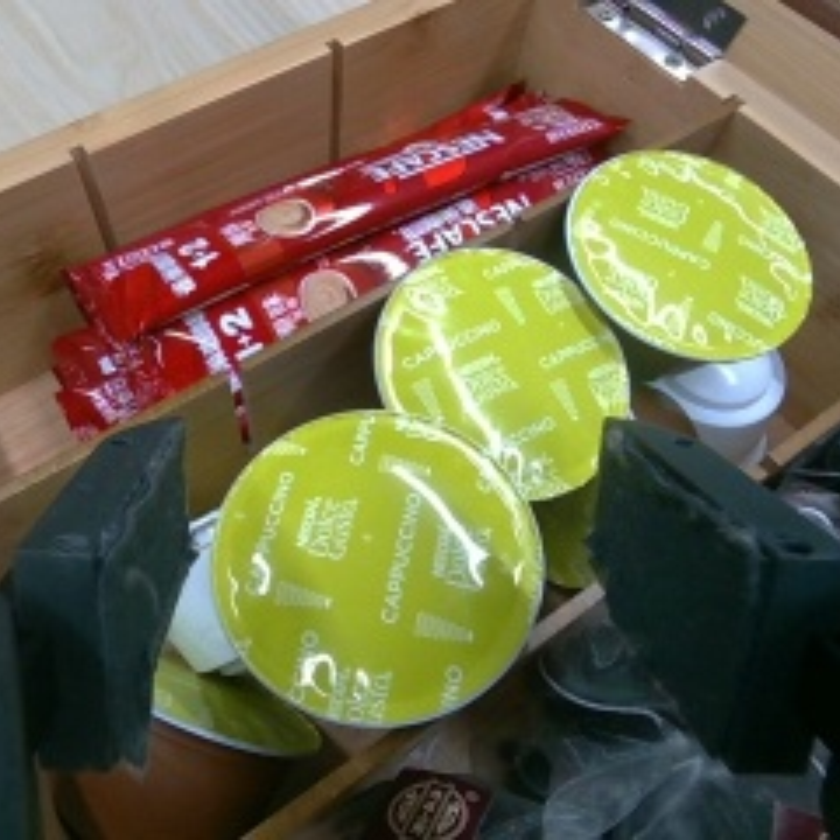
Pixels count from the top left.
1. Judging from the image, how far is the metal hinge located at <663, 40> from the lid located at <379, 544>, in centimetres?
16.0
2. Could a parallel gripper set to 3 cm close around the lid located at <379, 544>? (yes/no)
No
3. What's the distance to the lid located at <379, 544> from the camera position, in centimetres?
12.0
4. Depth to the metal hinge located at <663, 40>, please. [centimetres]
19.5
